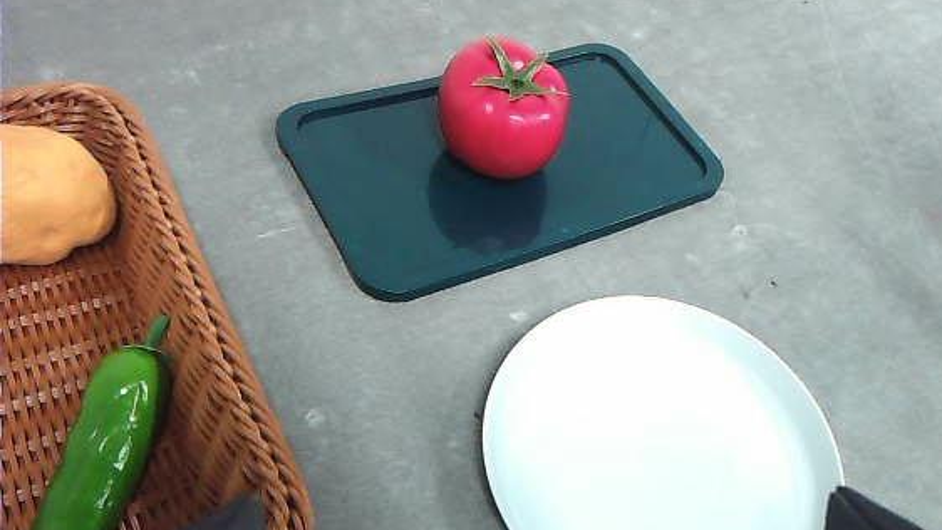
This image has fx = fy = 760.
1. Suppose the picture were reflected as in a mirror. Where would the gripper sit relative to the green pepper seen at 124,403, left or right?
left
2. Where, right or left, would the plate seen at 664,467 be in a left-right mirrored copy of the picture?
left
